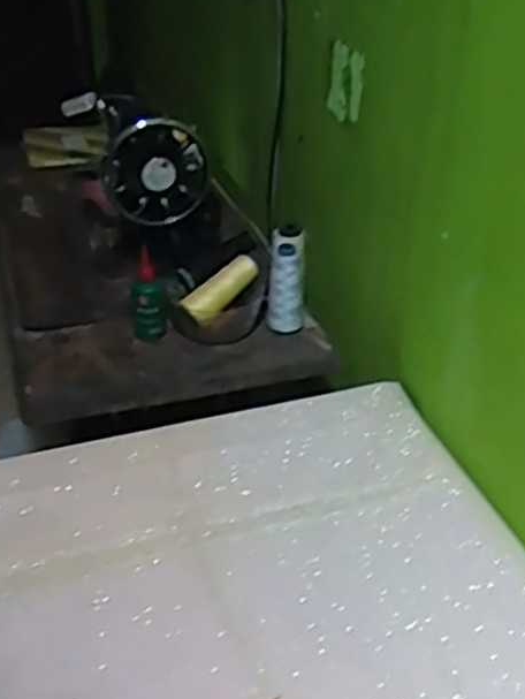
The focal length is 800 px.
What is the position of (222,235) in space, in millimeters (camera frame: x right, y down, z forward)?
(-55, -157, 1114)

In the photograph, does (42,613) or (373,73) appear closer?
(42,613)

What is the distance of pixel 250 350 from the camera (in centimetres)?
97.6

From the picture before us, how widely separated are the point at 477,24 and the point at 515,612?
490 mm

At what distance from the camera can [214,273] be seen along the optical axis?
0.999 metres

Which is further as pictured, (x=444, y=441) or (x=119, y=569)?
(x=444, y=441)

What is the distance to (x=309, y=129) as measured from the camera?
105.5cm

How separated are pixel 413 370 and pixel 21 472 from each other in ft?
1.426

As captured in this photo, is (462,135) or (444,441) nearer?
(462,135)

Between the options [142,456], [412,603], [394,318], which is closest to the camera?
[412,603]

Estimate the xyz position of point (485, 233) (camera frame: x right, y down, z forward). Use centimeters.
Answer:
(19.9, -10.3, 72.2)

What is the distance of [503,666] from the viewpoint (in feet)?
2.033

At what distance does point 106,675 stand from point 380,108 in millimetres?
633

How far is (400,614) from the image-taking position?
0.663m

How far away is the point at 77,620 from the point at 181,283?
0.443 m

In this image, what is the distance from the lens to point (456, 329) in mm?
793

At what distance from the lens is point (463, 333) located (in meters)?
0.784

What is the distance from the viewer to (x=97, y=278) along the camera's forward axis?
1149 mm

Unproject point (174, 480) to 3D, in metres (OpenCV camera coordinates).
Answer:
(-0.089, 0.133, 0.799)

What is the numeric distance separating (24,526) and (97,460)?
10.4cm

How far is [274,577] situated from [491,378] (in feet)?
0.909

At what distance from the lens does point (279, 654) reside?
2.051 ft

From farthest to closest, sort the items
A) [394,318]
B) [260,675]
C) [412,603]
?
[394,318] > [412,603] > [260,675]
